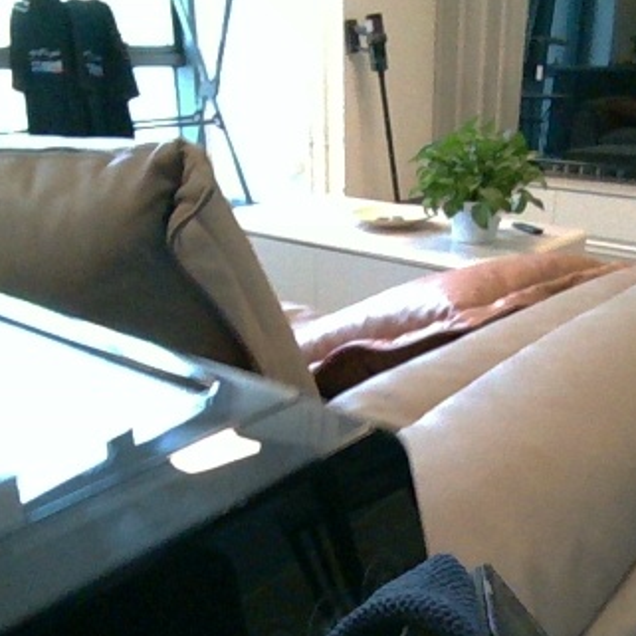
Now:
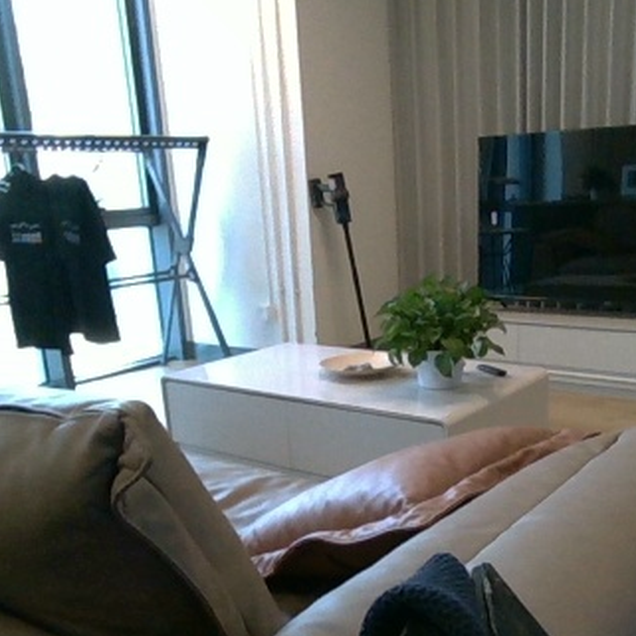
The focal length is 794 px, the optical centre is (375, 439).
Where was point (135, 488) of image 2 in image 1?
[191, 228]
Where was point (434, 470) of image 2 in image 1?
[482, 283]
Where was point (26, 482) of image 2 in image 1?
[77, 219]
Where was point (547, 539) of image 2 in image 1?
[606, 331]
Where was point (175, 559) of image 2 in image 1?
[228, 312]
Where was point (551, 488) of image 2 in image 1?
[605, 300]
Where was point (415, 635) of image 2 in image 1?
on the gripper
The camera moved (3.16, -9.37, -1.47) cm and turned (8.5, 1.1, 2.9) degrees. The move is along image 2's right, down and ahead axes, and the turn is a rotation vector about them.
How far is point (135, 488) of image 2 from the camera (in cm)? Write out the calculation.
In image 1: (191, 228)
Lens distortion: small
Without the rotation = (191, 228) rotated by (-8.5, -1.1, -2.9) degrees = (173, 359)
Shift in y = 359 - 488 = -129 px
Pixels from centre = 359 - 439 = -80 px
Depth = (focal length * move down - pixels from centre * move ahead) / shift = (794 * (-9.37) - (-80) * (-1.47)) / (-129) = (-7439.78 - 117.6) / (-129) = -7557.38 / (-129) = 58.6 cm
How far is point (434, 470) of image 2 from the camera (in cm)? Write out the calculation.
In image 1: (482, 283)
Lens distortion: small
Without the rotation = (482, 283) rotated by (-8.5, -1.1, -2.9) degrees = (460, 398)
Shift in y = 398 - 470 = -72 px
Pixels from centre = 398 - 439 = -41 px
Depth = (focal length * move down - pixels from centre * move ahead) / shift = (794 * (-9.37) - (-41) * (-1.47)) / (-72) = (-7439.78 - 60.27) / (-72) = -7500.05 / (-72) = 104.2 cm
